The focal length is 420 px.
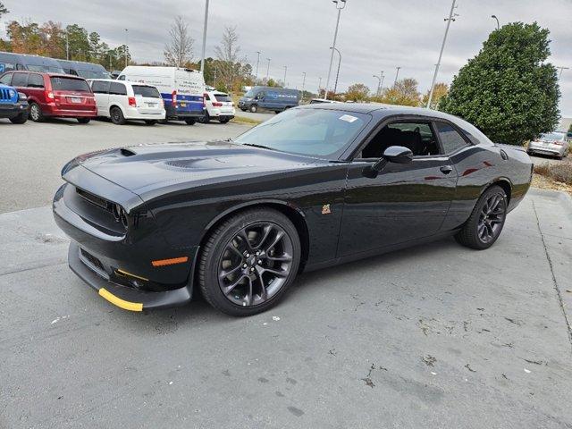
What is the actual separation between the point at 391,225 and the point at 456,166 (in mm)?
1061

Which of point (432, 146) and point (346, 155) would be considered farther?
point (432, 146)

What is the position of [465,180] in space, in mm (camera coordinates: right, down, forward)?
(1768, -331, 4152)

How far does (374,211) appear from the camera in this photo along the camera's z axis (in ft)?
11.1

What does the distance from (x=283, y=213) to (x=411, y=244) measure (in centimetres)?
159

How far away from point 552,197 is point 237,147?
26.0 ft

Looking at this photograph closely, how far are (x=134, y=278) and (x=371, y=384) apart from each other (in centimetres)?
149

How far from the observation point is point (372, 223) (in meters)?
3.41

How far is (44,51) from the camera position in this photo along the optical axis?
2361 inches

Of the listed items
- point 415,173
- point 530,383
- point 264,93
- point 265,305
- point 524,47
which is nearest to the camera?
point 530,383

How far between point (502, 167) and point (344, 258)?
244 centimetres

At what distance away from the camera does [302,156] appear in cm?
326

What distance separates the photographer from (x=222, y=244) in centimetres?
260

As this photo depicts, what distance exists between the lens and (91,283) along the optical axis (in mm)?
2676

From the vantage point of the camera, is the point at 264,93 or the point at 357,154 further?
the point at 264,93

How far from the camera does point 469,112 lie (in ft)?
37.8

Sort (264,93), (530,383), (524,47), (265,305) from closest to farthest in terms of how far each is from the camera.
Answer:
(530,383) < (265,305) < (524,47) < (264,93)

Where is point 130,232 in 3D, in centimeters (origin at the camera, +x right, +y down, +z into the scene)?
(-86, 10, 233)

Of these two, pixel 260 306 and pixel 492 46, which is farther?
pixel 492 46

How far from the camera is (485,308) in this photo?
132 inches

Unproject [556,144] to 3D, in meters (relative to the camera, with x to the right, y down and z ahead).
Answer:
(13.56, -3.52, 21.11)

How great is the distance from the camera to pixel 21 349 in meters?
2.34

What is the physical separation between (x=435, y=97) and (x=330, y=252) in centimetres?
5497
